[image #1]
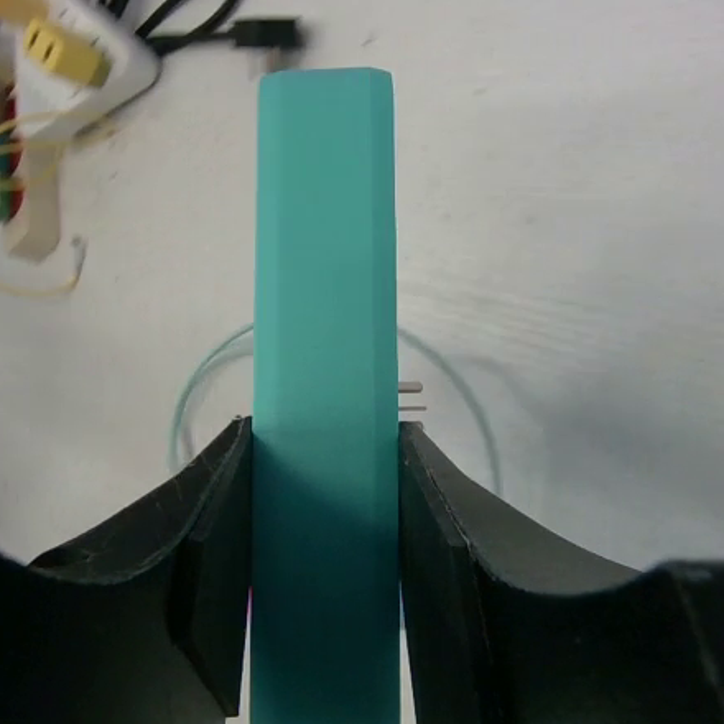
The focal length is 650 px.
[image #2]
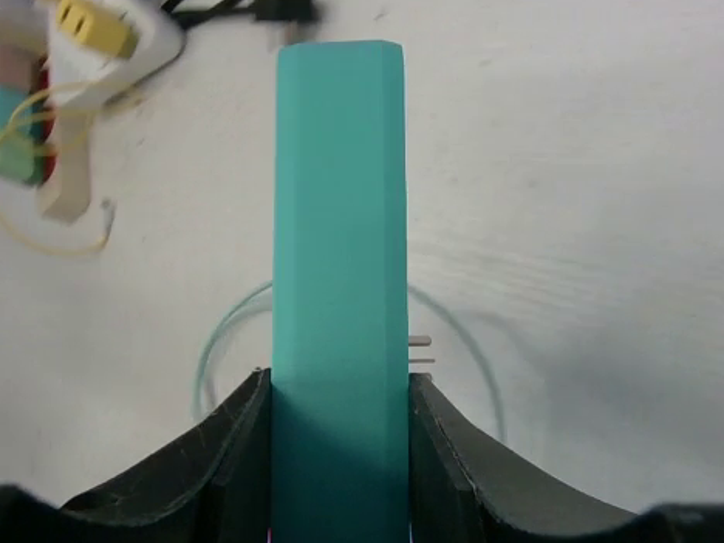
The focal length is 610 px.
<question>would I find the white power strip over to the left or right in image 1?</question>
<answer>left</answer>
